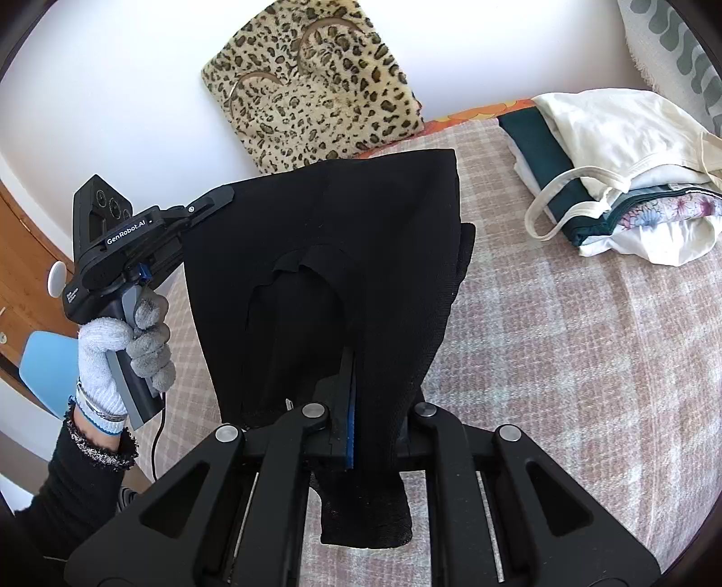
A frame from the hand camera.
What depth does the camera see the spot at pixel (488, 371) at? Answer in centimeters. 17.1
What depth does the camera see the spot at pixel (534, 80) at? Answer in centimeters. 35.8
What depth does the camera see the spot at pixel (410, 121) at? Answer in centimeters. 40.3
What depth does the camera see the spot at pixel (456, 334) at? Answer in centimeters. 19.9
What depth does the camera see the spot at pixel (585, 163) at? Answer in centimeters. 15.8
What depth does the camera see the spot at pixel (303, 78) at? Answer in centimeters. 39.6
